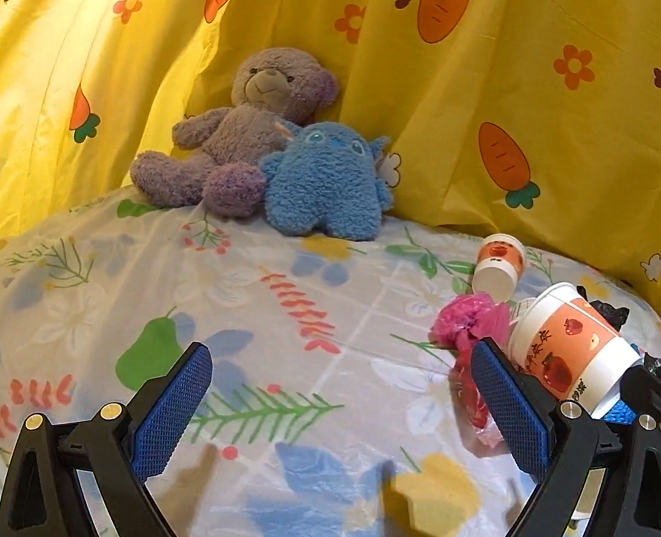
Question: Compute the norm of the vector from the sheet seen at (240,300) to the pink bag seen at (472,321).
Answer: Straight line: 21.0 centimeters.

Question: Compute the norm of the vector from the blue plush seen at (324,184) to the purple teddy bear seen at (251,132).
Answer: Straight line: 19.4 centimeters.

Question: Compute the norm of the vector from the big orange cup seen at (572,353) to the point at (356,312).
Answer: Straight line: 20.3 centimeters.

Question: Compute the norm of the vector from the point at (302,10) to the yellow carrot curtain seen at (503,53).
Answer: Straight line: 37.7 centimeters.

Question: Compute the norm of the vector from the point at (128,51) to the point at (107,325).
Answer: Straight line: 50.6 centimeters.

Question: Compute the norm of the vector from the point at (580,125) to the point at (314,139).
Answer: Straight line: 44.5 centimeters.

